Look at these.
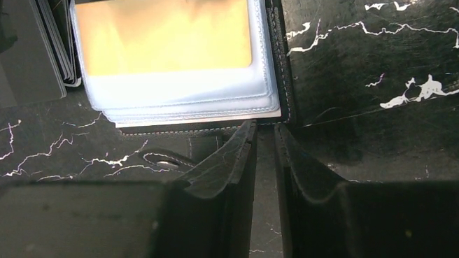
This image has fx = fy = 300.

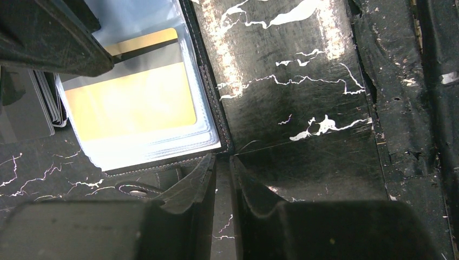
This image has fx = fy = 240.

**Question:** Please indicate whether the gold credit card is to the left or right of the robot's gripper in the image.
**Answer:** Left

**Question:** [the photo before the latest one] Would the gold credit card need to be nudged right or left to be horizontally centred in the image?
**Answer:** Right

